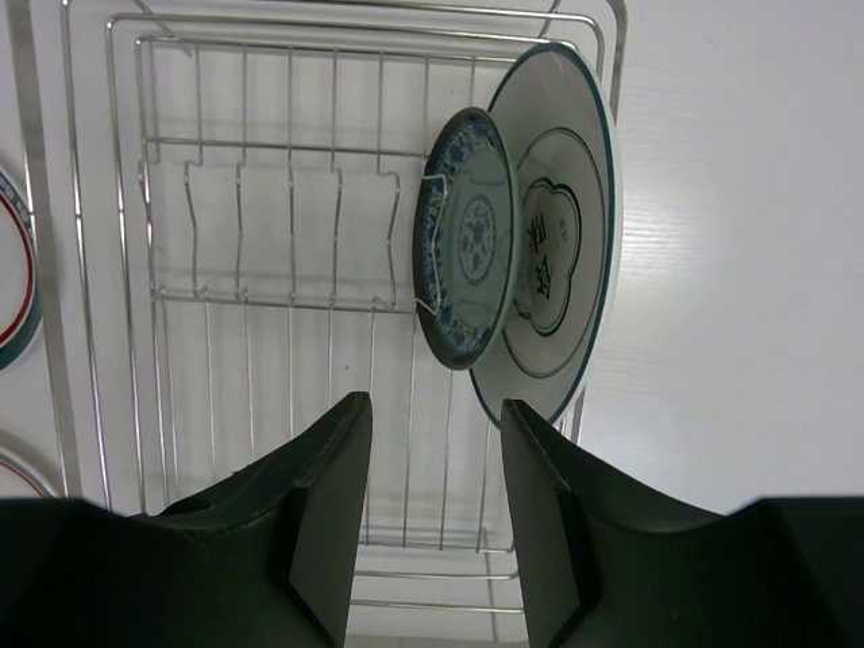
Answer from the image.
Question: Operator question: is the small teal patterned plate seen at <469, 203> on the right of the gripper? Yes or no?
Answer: yes

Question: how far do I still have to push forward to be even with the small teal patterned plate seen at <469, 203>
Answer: 0.183 m

